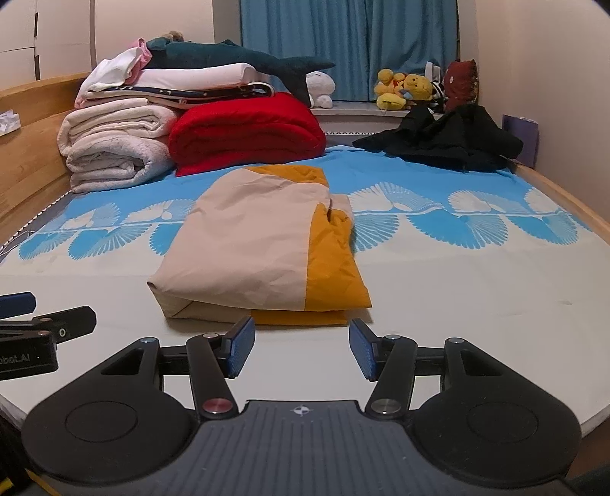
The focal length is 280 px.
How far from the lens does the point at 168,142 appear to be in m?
1.002

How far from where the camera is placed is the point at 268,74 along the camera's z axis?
103.1cm

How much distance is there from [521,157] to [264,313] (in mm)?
1572

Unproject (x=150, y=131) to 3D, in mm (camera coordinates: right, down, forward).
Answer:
(-614, -503, 936)

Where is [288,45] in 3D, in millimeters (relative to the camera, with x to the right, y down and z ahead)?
(-123, -1586, 1705)

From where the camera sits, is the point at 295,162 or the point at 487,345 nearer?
the point at 487,345

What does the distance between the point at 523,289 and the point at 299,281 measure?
39.8 centimetres

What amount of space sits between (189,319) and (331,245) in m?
0.236

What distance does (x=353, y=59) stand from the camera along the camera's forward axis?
5.758ft

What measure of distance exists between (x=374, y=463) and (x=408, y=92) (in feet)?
5.793

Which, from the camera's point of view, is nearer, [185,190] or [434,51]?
[185,190]

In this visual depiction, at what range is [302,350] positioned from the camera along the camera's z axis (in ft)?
1.127

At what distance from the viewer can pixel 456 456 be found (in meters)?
0.038

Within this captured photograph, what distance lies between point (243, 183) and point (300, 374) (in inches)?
15.31

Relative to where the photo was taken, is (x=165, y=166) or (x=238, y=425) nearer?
(x=238, y=425)

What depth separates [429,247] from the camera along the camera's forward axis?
1.705 ft

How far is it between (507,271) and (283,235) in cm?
41.6

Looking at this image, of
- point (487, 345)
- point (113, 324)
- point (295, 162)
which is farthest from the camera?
point (295, 162)

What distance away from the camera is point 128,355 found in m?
0.075

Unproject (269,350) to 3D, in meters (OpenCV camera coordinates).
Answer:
(-0.044, 0.117, 0.345)

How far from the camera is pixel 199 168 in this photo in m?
1.002

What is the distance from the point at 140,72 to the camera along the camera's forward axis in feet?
2.963

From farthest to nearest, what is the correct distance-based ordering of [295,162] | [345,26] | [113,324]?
[345,26] > [295,162] > [113,324]
